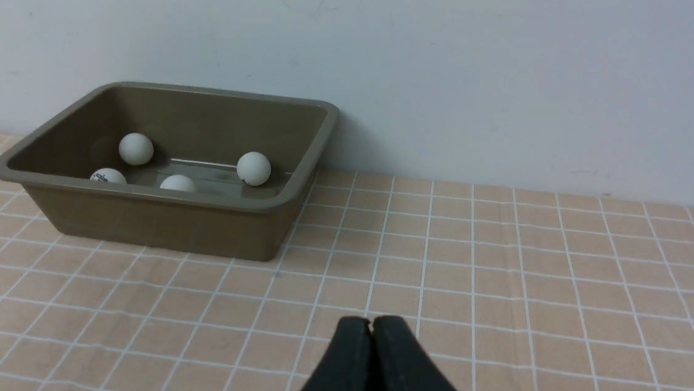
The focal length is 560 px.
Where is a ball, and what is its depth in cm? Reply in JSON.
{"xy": [254, 166], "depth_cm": 66.4}
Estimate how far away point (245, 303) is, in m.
0.521
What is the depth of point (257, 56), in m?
0.651
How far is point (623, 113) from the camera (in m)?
0.605
